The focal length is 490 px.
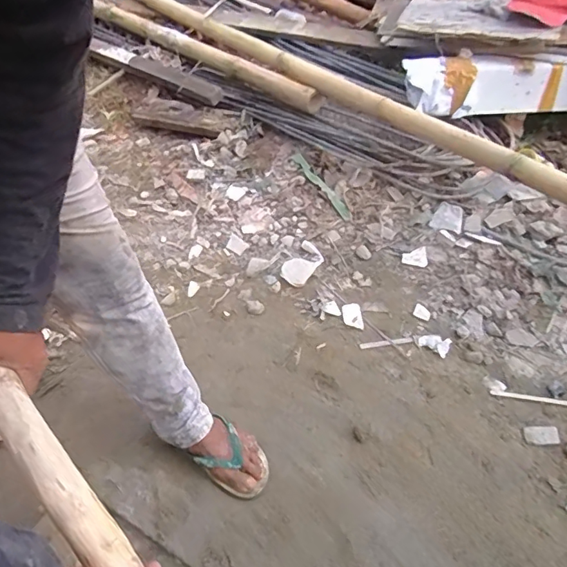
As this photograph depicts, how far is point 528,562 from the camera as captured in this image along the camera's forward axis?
2.723 ft

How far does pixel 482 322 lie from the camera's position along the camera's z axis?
115.8 cm

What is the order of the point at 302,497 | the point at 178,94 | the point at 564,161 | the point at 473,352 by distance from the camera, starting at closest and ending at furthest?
1. the point at 302,497
2. the point at 473,352
3. the point at 564,161
4. the point at 178,94

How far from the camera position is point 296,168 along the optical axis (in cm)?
151.9

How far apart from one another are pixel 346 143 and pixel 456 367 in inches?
31.32

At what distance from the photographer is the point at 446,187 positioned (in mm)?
1439

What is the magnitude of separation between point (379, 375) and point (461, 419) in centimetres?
19.1

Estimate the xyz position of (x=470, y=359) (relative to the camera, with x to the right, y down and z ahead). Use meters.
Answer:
(0.427, 0.176, 1.104)

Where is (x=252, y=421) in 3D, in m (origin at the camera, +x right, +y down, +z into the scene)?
(-0.064, 0.286, 0.998)

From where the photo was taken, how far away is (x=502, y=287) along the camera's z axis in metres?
1.21

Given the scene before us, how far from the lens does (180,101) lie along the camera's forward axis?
5.651ft

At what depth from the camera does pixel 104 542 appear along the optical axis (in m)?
0.38

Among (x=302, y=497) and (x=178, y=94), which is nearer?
(x=302, y=497)

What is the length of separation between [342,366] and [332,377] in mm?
38

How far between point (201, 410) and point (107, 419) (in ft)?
0.81

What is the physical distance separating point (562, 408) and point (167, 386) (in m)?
0.81

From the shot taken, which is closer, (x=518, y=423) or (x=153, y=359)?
(x=153, y=359)

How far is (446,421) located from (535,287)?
1.427 ft

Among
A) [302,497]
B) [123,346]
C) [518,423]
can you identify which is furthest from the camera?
[518,423]

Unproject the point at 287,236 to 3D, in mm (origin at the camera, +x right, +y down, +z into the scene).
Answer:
(11, -127, 1350)

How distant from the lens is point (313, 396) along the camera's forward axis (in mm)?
1049

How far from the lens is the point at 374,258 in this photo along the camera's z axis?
50.85 inches
